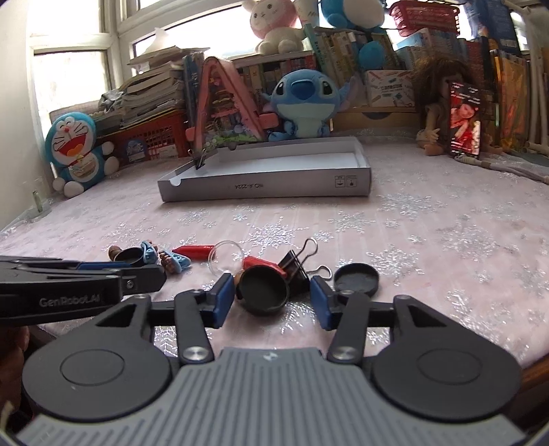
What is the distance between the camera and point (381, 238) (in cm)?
21.9

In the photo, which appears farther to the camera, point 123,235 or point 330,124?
point 330,124

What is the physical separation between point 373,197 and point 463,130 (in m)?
0.323

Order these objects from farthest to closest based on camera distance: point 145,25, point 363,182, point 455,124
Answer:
1. point 145,25
2. point 455,124
3. point 363,182

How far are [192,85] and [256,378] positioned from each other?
27.89 inches

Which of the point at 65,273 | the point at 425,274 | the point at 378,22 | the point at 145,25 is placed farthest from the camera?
the point at 145,25

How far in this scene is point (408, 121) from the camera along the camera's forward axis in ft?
1.786

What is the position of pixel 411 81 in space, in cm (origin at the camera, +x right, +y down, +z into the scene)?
(35.3, -34.6, 50.8)

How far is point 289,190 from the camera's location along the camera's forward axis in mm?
317

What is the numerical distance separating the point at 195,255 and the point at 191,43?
873mm

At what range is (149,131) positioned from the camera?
654mm

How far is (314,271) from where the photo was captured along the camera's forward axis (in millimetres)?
194

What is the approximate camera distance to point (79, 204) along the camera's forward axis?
18.30 inches

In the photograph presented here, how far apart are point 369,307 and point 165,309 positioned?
0.072m

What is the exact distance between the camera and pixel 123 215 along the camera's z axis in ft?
1.166

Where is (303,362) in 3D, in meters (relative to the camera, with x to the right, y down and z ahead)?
(0.007, 0.034, 0.054)

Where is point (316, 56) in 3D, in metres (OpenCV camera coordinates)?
(0.116, -0.421, 0.562)

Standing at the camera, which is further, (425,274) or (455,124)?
(455,124)

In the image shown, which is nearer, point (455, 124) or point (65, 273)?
point (65, 273)

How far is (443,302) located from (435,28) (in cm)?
73.1

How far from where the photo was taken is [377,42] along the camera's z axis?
1.629 ft

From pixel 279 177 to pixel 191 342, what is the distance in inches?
10.47

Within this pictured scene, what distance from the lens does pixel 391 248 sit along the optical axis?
0.203 meters
